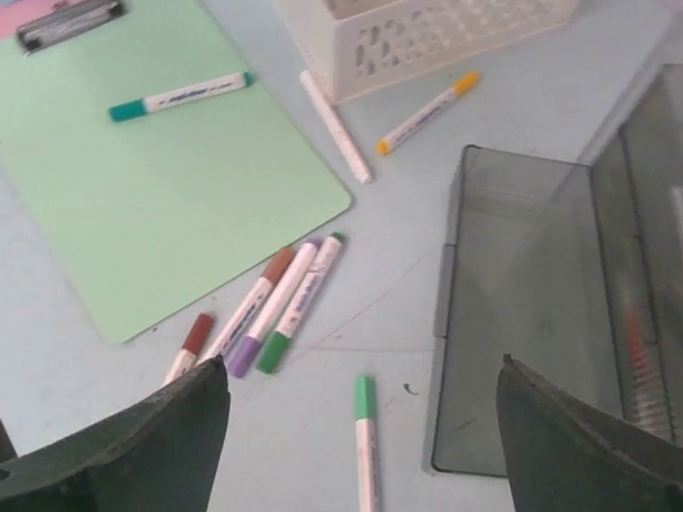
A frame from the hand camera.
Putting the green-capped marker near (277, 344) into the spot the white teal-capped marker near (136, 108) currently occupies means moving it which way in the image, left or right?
left
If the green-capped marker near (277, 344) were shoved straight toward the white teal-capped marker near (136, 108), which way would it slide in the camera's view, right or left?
left
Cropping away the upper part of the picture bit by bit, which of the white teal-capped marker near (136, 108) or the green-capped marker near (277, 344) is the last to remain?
the green-capped marker
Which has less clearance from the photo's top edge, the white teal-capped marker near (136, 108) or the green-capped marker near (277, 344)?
the white teal-capped marker
